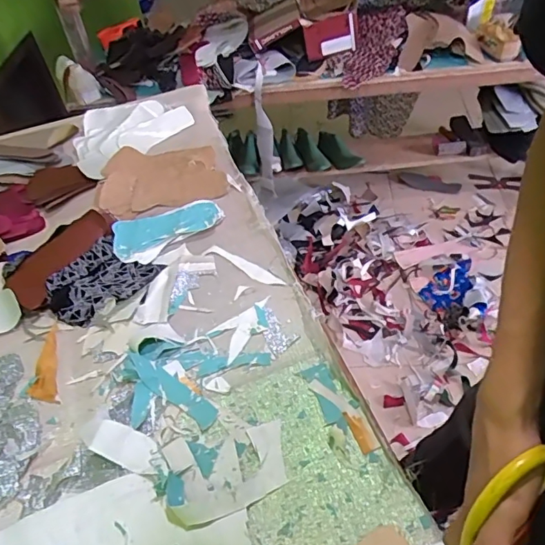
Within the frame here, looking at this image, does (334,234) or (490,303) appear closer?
(490,303)

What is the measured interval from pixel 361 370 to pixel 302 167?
703mm

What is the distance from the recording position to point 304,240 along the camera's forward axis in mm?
1824

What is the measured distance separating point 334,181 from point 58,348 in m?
1.511

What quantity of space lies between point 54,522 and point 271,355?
30.2cm

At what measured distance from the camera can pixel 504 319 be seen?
37.9 centimetres

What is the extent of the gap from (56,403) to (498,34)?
4.583ft

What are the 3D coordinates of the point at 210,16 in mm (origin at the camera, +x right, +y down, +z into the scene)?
(-182, -748, 1476)

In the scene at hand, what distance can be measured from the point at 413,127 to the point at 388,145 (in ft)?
0.857

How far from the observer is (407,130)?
2.049m

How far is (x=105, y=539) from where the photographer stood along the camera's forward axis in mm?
511

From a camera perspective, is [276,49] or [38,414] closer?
[38,414]

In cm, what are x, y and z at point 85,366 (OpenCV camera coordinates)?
(-24.4, 12.3, 66.1)

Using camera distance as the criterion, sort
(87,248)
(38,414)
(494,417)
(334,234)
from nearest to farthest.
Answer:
1. (494,417)
2. (38,414)
3. (87,248)
4. (334,234)

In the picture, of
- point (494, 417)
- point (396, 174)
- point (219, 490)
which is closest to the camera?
point (494, 417)

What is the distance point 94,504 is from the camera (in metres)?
0.537

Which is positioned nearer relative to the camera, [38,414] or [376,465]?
[376,465]

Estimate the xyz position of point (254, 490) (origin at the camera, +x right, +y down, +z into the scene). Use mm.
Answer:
(-19, 230, 535)

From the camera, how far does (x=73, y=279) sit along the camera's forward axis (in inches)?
29.06

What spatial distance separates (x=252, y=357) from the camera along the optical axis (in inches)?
25.77

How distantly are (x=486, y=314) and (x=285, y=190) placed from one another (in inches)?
34.34

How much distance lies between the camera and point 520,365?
365 millimetres

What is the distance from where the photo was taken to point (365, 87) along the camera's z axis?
1363 mm
